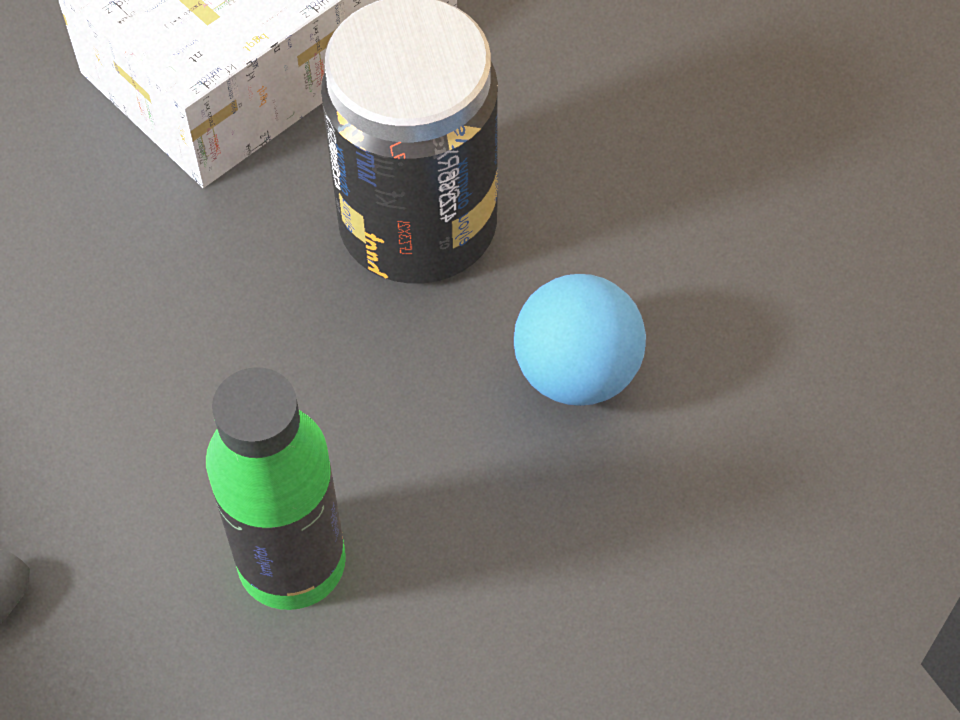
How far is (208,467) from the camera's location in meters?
0.668

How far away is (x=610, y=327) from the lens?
74.9cm

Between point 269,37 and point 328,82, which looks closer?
point 328,82

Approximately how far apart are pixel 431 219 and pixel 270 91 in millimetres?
119

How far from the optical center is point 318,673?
729mm

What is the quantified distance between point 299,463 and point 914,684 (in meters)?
0.268

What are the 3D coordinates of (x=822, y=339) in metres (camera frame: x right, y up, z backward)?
(0.154, 0.009, -0.807)

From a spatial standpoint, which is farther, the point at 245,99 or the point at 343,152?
the point at 245,99

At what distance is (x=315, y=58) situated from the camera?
84.5cm

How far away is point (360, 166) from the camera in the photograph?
2.456 feet

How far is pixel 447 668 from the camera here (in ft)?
2.394

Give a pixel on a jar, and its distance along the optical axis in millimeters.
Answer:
[412,138], 727 millimeters

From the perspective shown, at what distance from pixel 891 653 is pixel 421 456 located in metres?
0.213

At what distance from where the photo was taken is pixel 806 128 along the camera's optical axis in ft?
2.842

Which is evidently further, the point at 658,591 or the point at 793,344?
the point at 793,344

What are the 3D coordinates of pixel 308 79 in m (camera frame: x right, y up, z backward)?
(-0.081, 0.133, -0.853)

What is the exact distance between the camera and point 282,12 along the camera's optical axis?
82.4 cm

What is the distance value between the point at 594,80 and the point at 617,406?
0.182 m

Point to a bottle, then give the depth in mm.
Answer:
(274, 491), 655 mm
